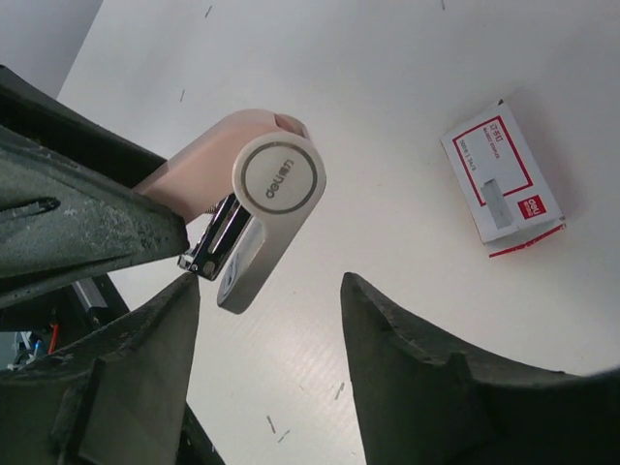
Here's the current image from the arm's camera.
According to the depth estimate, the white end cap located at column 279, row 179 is 11 cm from the camera.
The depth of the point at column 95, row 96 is 50 cm.
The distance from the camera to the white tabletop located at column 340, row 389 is 27 cm.
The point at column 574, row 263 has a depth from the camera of 22 cm.
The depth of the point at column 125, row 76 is 47 cm.
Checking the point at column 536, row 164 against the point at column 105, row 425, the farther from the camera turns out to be the point at column 536, row 164.
